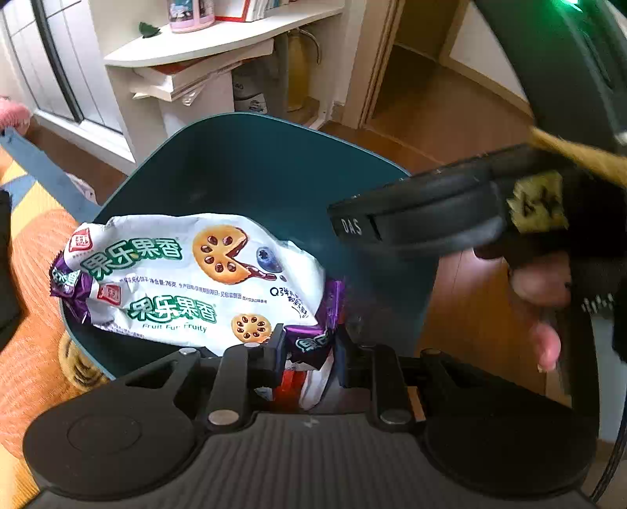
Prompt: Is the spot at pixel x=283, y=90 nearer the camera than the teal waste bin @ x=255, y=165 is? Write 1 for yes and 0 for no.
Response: 0

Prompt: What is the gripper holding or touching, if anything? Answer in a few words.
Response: A cookie snack packet.

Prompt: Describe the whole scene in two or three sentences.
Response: A black gripper is over an open bin indoors, with a snack packet between the gripper and the bin's opening. A person's fingers show at the right beside black equipment, and there is a wooden floor with a white shelf unit behind. Colourful fabric in orange, yellow and blue lies along the left side.

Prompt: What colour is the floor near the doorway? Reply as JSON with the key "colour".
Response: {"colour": "brown"}

